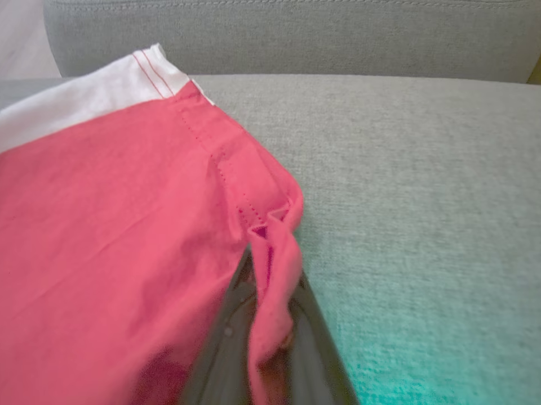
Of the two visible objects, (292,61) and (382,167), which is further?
(292,61)

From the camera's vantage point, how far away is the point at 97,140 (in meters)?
0.13

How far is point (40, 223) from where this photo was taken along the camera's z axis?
0.11 meters

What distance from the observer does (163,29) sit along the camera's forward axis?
0.942 feet

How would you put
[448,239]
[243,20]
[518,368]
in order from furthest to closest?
[243,20]
[448,239]
[518,368]

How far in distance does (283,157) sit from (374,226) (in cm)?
4.9

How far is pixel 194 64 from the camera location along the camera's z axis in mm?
303

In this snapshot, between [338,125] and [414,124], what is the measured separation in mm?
35

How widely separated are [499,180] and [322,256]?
81 millimetres

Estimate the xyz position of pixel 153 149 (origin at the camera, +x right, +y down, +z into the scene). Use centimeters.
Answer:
(-5.5, -2.5, 13.1)

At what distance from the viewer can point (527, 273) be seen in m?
0.09

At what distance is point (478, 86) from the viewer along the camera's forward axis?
150 millimetres

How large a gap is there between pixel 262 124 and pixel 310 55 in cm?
19.0

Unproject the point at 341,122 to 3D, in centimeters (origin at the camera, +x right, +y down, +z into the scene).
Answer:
(3.4, -3.8, 13.8)

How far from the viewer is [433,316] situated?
0.284ft

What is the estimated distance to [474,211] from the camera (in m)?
0.11

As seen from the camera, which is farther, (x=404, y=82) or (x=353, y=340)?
(x=404, y=82)

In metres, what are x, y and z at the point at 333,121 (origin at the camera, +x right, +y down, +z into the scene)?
(0.030, -0.039, 0.138)

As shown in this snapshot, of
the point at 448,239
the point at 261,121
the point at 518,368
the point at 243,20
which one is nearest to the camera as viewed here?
the point at 518,368

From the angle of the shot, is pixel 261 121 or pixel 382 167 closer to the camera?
pixel 382 167

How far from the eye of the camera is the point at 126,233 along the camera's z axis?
11.0cm

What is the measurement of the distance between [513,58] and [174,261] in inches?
15.14
